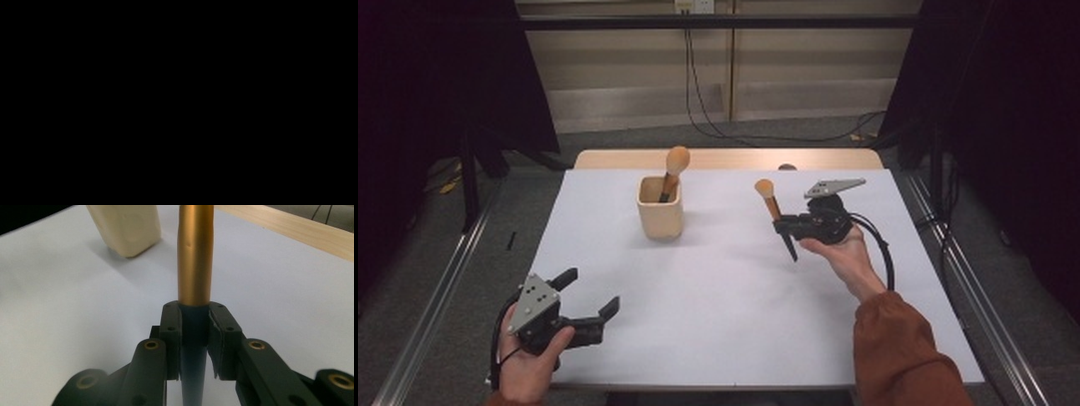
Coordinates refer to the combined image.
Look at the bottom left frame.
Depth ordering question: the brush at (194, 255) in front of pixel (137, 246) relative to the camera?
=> Yes.
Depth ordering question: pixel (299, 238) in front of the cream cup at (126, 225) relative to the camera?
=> No.
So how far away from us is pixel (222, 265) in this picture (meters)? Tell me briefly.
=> The camera is separated from pixel (222, 265) by 0.255 meters.
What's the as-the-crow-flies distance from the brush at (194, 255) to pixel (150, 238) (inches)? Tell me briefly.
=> Between the brush at (194, 255) and pixel (150, 238), the distance is 9.2 inches.
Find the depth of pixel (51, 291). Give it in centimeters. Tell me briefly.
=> From the viewpoint of this photo, pixel (51, 291) is 26.5 centimeters away.
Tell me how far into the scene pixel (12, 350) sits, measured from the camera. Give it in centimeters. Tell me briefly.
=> Measured from the camera, pixel (12, 350) is 21.3 centimeters away.
